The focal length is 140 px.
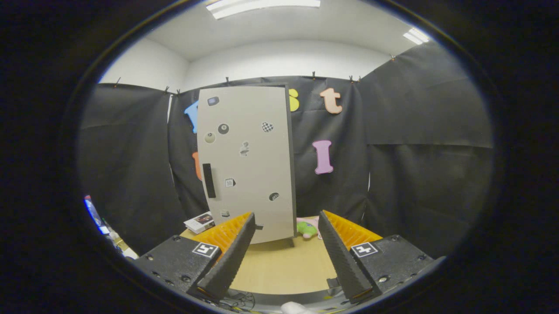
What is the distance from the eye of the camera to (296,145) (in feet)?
3.27

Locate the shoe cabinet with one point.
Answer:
(246, 161)

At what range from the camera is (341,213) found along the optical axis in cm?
106.9

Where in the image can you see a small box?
[200,222]

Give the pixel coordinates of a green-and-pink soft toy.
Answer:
(308,227)

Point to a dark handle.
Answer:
[208, 180]

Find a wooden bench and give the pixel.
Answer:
(279, 266)
